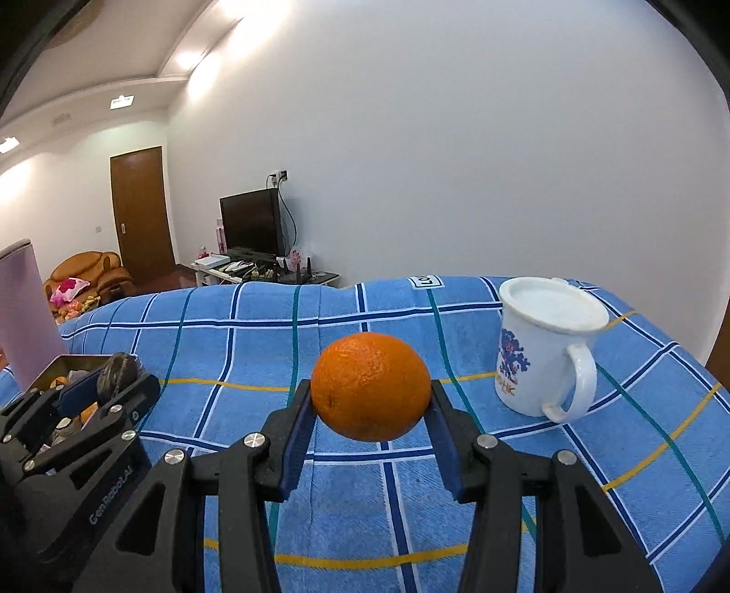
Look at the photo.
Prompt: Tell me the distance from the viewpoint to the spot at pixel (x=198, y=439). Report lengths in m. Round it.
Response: 0.2 metres

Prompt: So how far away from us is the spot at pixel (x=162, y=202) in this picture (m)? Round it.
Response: 3.1 metres

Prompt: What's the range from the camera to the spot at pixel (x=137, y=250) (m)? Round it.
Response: 3.0 metres

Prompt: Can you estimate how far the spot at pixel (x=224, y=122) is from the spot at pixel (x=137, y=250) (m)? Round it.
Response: 2.5 metres

